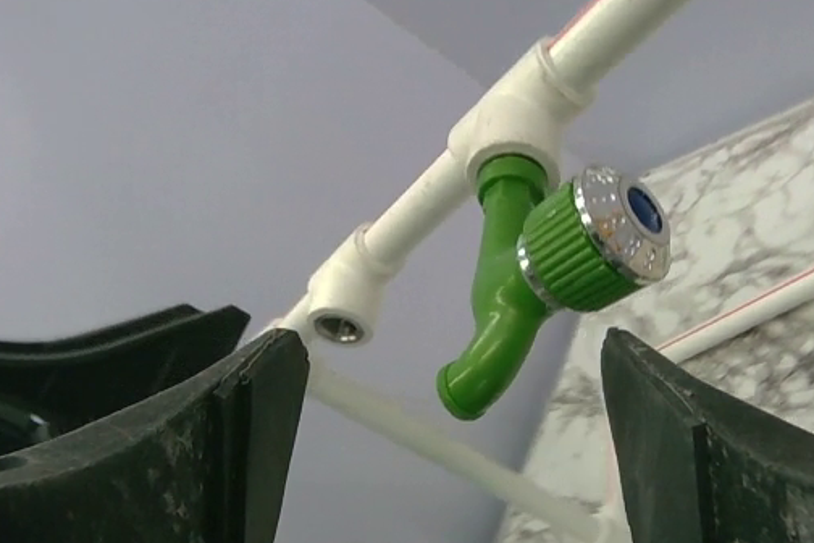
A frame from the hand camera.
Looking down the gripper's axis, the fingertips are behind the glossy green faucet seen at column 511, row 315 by 3.1 cm.
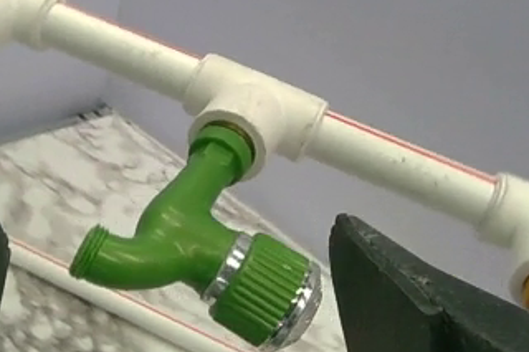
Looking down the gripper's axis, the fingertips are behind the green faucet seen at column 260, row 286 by 2.5 cm.
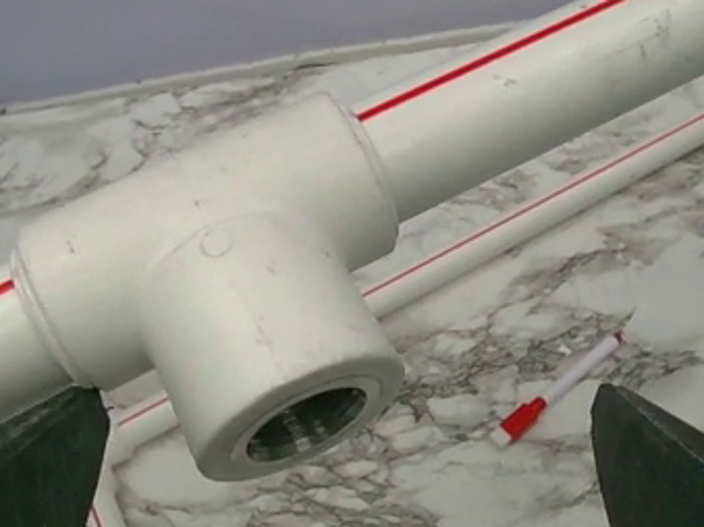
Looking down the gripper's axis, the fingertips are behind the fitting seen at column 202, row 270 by 0.6 cm.
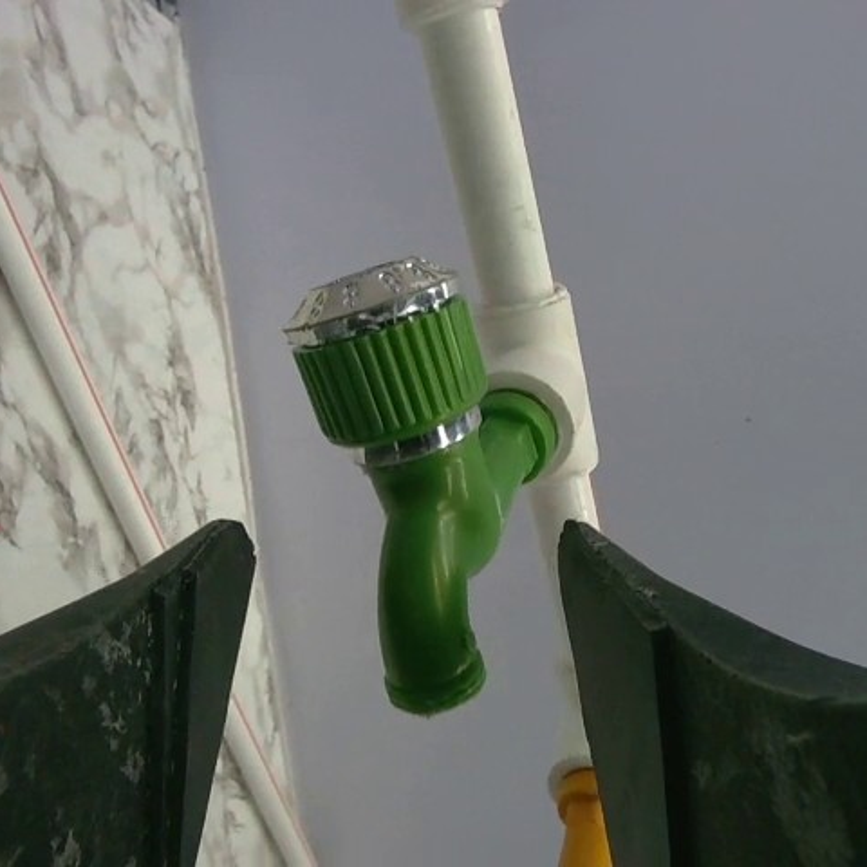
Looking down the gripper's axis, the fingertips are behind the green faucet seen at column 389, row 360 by 1.6 cm.
